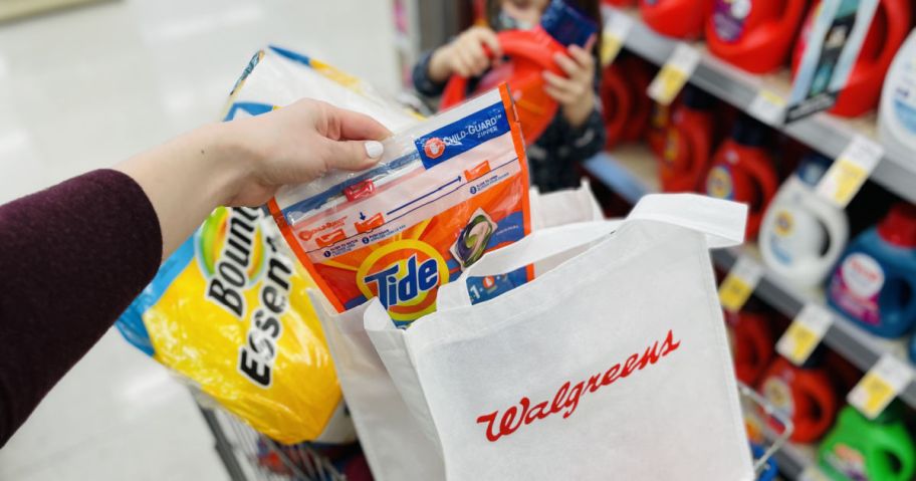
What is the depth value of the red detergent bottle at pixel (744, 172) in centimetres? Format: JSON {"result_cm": 184}
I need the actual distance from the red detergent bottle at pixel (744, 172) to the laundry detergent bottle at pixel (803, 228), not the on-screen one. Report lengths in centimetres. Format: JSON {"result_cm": 18}
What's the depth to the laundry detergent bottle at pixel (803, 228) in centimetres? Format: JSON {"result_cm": 171}
